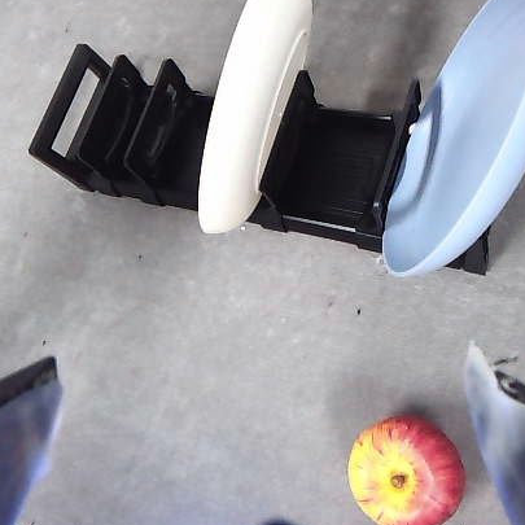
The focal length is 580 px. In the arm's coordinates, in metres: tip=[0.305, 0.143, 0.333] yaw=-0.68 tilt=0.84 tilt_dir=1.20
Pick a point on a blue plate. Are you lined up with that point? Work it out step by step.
Blue plate: at (480, 122)
Spot straight below the gripper: (411, 475)
Offset right in the picture ~ 0.075 m
Offset up in the picture ~ 0.216 m
Picture right, in the arm's axes = (cos(yaw), sin(yaw)) = (cos(-0.68), sin(-0.68)) = (0.778, -0.629)
Picture up, in the arm's axes = (-sin(yaw), cos(yaw)) = (0.629, 0.778)
Move = offset right * picture right + offset up * picture up = 0.075 * (0.778, -0.629) + 0.216 * (0.629, 0.778) = (0.194, 0.121) m
Goal = tip + move = (0.305, 0.143) + (0.194, 0.121) = (0.499, 0.264) m
Length of the move = sqrt(0.194**2 + 0.121**2) = 0.229 m
Lined up (within 0.02 m)? 0.229 >= 0.02, so no
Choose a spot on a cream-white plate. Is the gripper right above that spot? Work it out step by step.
Cream-white plate: at (253, 96)
Spot straight below the gripper: (411, 475)
Offset right in the picture ~ -0.054 m
Offset up in the picture ~ 0.197 m
Picture right, in the arm's axes = (cos(yaw), sin(yaw)) = (cos(-0.68), sin(-0.68)) = (0.778, -0.629)
Picture up, in the arm's axes = (-sin(yaw), cos(yaw)) = (0.629, 0.778)
Move = offset right * picture right + offset up * picture up = -0.054 * (0.778, -0.629) + 0.197 * (0.629, 0.778) = (0.082, 0.187) m
Goal = tip + move = (0.305, 0.143) + (0.082, 0.187) = (0.387, 0.330) m
Length of the move = sqrt(0.082**2 + 0.187**2) = 0.204 m
Lined up (within 0.02 m)? 0.204 >= 0.02, so no
